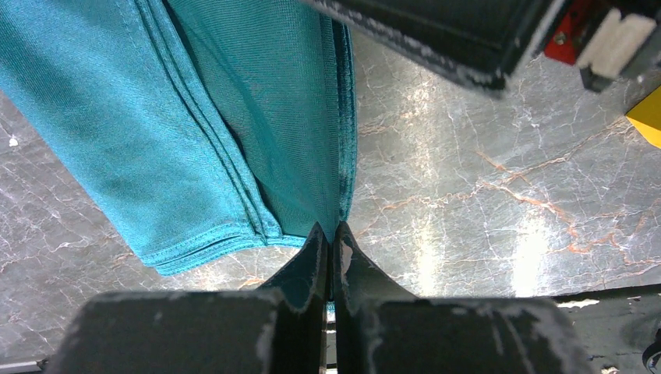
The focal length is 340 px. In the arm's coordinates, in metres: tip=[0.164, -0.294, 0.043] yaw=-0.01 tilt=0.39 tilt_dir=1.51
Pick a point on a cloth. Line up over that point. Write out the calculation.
Cloth: pixel (102, 83)
Where the gripper would land: (330, 193)
Error right in the image ≈ -0.100 m
Error up in the image ≈ 0.058 m
Image right, in the arm's axes = (cos(yaw), sin(yaw)) = (cos(-0.01), sin(-0.01)) = (1.000, -0.010)
Image up, in the arm's axes = (-sin(yaw), cos(yaw)) = (0.010, 1.000)
Move = error right × image right + error up × image up = -0.100 × (1.000, -0.010) + 0.058 × (0.010, 1.000) = (-0.099, 0.059) m
Goal = tip + move = (0.164, -0.294) + (-0.099, 0.059) = (0.065, -0.235) m
Length of the move = √((-0.099)² + 0.059²) = 0.115 m
Lined up already (within 0.02 m)? 0.115 ≥ 0.02, so no
